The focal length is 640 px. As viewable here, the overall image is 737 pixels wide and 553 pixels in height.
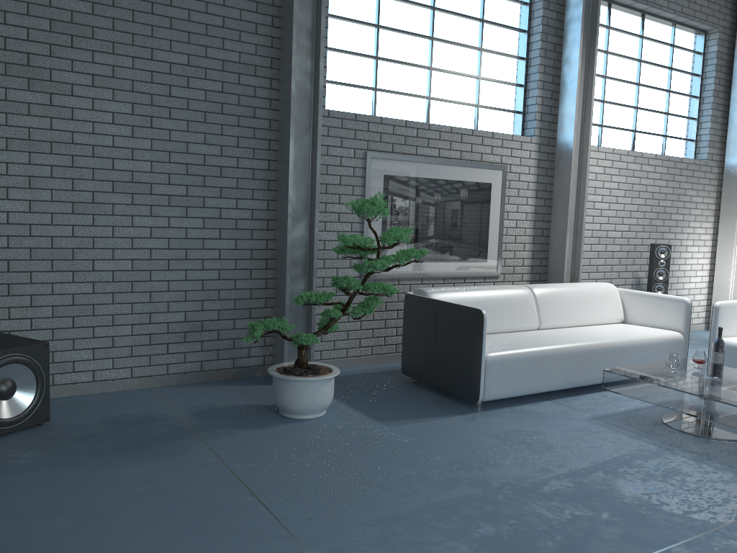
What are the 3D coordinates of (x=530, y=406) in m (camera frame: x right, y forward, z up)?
(1.07, 4.24, -0.86)

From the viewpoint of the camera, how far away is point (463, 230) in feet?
18.4

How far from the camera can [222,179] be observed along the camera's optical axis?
4444mm

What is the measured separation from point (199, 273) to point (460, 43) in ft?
10.1

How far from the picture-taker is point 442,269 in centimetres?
552

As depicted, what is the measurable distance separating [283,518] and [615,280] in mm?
5223

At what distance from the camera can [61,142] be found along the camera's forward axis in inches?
154

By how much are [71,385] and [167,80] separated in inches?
81.3

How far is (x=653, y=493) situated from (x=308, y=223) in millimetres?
2769

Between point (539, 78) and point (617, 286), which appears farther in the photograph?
point (617, 286)

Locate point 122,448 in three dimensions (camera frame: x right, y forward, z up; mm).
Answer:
(-1240, 3221, -870)

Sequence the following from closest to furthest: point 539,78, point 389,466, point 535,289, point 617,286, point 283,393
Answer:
point 389,466 < point 283,393 < point 535,289 < point 539,78 < point 617,286

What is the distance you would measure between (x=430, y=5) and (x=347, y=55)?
95 cm

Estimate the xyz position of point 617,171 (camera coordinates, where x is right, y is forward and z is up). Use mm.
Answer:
(2584, 6614, 1093)

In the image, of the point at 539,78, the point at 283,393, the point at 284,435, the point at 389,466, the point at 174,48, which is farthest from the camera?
the point at 539,78

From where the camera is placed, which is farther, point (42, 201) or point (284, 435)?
point (42, 201)

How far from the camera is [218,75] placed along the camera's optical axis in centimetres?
436

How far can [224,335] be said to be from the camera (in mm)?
4569

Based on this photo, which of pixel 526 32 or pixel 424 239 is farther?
pixel 526 32

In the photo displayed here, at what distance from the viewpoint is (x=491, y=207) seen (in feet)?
18.8

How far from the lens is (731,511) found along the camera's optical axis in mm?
2781

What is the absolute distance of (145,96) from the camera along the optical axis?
4.13 metres

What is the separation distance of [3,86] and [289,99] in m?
1.71
